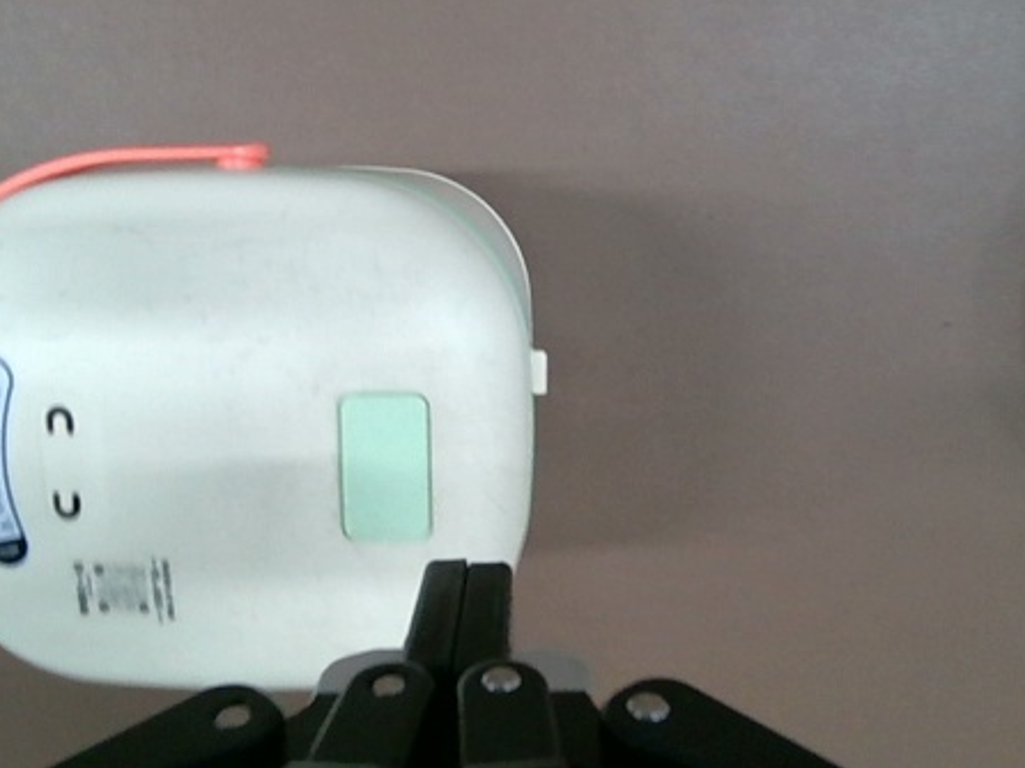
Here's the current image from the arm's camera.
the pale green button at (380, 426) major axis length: 4 cm
